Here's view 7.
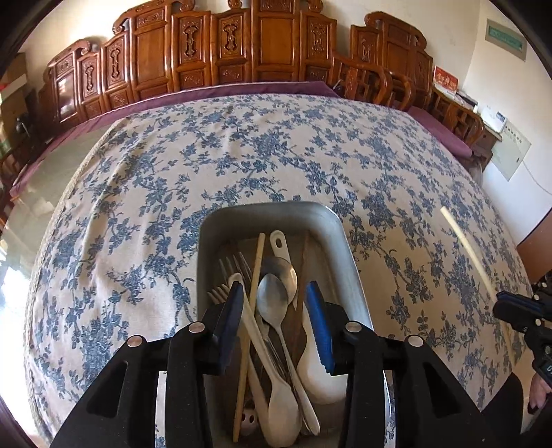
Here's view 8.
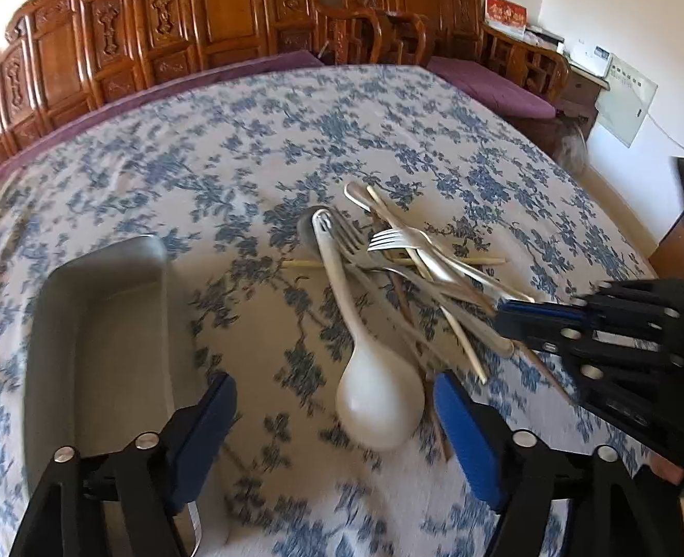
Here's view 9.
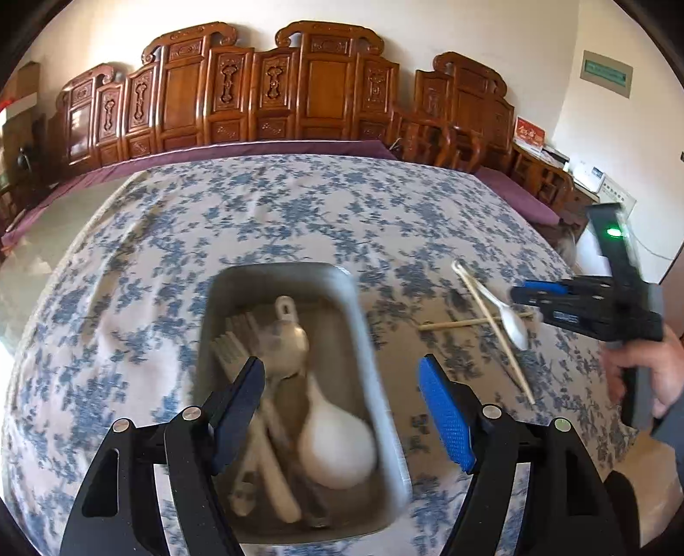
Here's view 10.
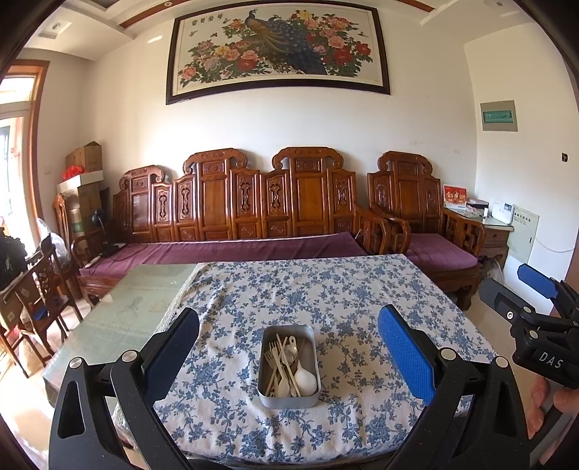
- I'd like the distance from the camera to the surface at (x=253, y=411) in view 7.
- About 4.9 inches.
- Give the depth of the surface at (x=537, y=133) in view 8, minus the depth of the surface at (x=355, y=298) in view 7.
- 31.0 inches.
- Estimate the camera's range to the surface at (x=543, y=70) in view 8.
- About 35.4 inches.
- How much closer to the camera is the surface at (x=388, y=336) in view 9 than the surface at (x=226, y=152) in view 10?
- 49.5 inches.
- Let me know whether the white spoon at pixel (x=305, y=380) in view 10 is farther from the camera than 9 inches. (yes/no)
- Yes.
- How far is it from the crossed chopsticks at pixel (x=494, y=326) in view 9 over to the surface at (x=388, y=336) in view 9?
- About 5.2 inches.
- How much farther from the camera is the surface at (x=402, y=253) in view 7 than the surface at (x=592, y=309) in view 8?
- 3.7 inches.
